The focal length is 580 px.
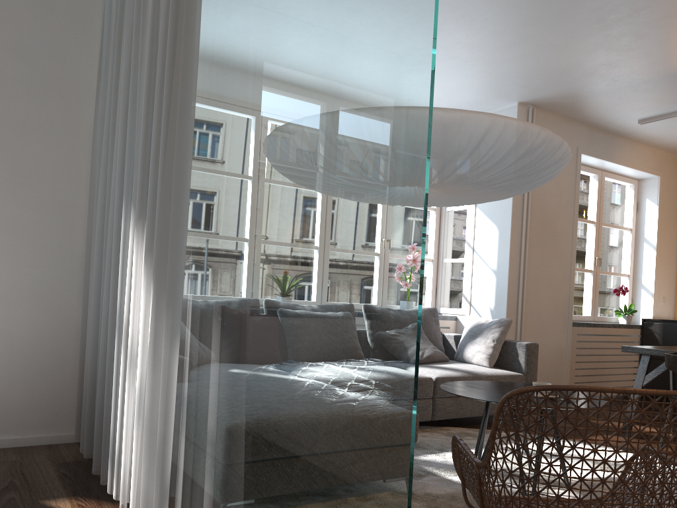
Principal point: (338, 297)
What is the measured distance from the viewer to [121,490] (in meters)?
2.27

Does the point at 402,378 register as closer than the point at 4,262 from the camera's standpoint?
Yes

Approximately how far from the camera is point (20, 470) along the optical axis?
9.27 feet

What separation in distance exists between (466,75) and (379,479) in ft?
14.3

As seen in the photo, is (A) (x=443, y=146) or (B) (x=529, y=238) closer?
(A) (x=443, y=146)

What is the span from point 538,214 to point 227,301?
14.5ft

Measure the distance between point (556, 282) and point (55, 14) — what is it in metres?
4.64

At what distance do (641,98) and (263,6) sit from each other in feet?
14.8

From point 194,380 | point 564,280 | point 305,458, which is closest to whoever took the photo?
point 305,458

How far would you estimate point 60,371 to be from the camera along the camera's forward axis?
3.34 metres

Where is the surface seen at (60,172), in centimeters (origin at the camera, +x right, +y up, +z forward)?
(-157, 71, 331)

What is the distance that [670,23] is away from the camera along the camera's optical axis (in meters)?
3.74

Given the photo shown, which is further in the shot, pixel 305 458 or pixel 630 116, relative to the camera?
pixel 630 116

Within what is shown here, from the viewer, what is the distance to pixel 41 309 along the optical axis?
3278 millimetres

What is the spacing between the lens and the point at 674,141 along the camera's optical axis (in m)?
6.25

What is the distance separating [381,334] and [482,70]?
4133mm

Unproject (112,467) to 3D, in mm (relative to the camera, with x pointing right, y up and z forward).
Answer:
(-936, -704, 2423)

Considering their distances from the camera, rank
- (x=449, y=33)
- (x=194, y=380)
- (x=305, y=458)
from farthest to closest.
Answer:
(x=449, y=33)
(x=194, y=380)
(x=305, y=458)

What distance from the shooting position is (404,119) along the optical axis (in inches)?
42.7

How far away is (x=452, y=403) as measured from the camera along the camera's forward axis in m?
4.19

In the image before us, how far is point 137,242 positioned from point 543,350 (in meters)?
4.38

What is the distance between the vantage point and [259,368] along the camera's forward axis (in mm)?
1563

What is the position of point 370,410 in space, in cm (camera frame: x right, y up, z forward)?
(6, -22, 113)
